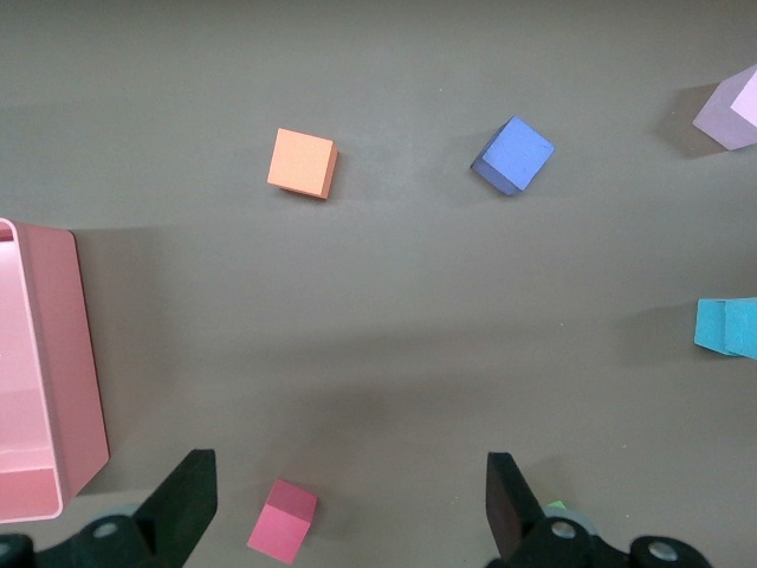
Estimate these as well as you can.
**Measure how far the red block at (282, 525) is from the gripper's fingertips.
A. 234mm B. 448mm**
B. 448mm

**Measure how far the blue block at (516, 153) is from the gripper's fingertips.
A. 210mm B. 104mm C. 51mm D. 423mm**
D. 423mm

